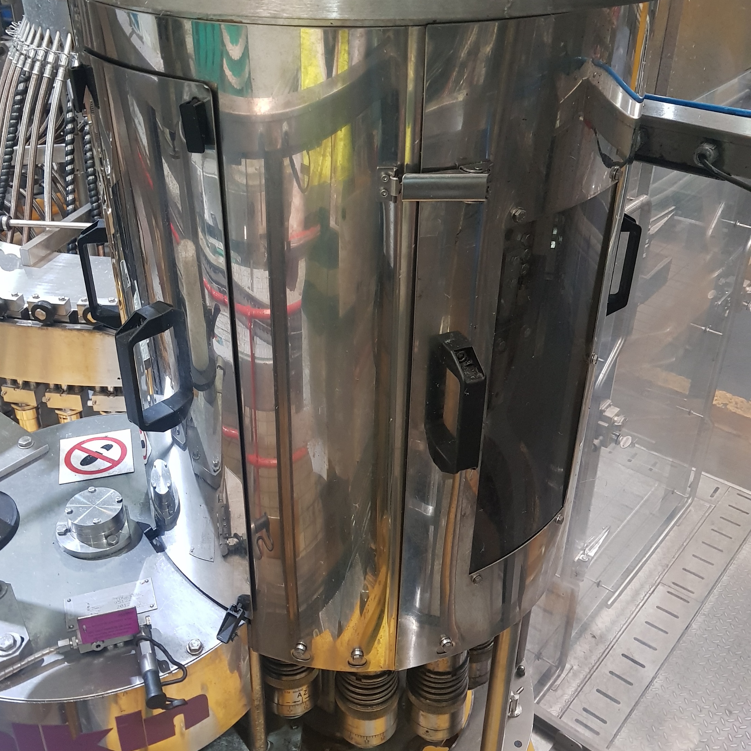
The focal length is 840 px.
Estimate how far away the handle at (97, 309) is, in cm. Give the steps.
Edges: (93, 221), (111, 328)
Actual size: about 13.0 cm
Size in the image = sqrt((111 - 93)^2 + (328 - 221)^2) = 109 px
Distance from the camera = focal length * actual size / size in the image = 840 * 13.0 / 109 = 100.2 cm
